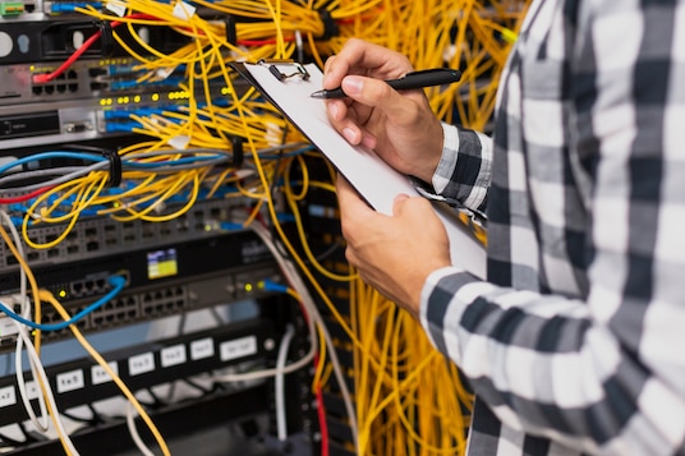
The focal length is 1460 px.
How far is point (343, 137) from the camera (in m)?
1.321
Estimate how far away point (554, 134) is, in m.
1.077
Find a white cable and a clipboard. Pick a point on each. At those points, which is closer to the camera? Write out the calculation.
White cable: at (317, 319), depth ≈ 166.6 cm
Clipboard: at (349, 156), depth ≈ 128.5 cm
Compare the depths: 128.5 < 166.6
Closer: clipboard
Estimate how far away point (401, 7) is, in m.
1.665
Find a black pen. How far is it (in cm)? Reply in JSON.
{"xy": [404, 82], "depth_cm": 135.2}
